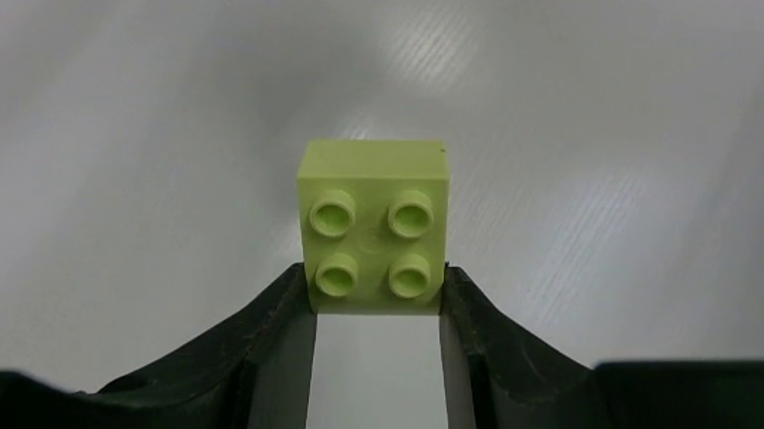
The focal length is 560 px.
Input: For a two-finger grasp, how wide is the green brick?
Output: Around 1.2 inches
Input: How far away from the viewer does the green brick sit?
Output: Around 4.6 inches
